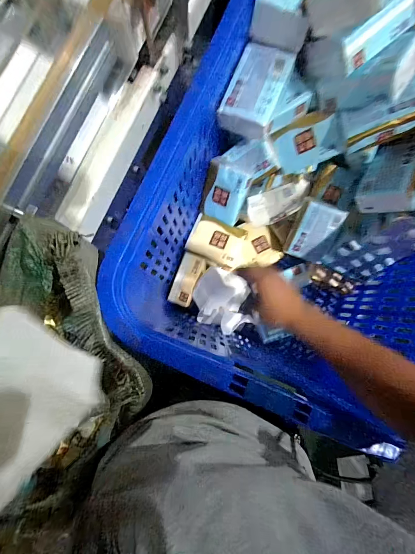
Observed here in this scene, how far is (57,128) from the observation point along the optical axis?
29.4cm

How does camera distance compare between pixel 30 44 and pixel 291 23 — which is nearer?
pixel 30 44

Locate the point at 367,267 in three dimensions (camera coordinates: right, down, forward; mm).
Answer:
(345, -20, 576)

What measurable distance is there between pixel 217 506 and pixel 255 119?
483 millimetres

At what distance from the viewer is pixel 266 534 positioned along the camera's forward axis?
15.3cm

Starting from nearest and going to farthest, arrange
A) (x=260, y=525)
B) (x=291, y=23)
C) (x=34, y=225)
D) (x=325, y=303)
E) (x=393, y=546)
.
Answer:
1. (x=393, y=546)
2. (x=260, y=525)
3. (x=34, y=225)
4. (x=291, y=23)
5. (x=325, y=303)

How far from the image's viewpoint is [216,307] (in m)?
0.60

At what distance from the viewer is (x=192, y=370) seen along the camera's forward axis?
12.98 inches

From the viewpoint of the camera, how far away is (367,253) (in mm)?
558

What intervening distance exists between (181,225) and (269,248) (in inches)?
9.02

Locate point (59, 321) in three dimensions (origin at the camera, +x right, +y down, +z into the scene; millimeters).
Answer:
(-180, 54, 327)

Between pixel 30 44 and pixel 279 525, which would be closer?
pixel 279 525

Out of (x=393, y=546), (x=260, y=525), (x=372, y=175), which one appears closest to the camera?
(x=393, y=546)

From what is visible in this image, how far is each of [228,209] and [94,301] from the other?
36.3cm

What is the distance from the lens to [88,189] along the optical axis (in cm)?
36.9

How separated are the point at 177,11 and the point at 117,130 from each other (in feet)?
0.63

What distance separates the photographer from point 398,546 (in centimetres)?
13.6

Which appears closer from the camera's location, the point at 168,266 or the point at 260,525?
the point at 260,525

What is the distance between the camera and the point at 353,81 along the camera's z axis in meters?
0.43

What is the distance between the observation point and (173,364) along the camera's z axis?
32.6cm

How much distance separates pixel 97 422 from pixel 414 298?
1.813 feet

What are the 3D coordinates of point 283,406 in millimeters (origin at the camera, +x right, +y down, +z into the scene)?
(90, 151, 314)

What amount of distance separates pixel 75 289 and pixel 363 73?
51.7 cm
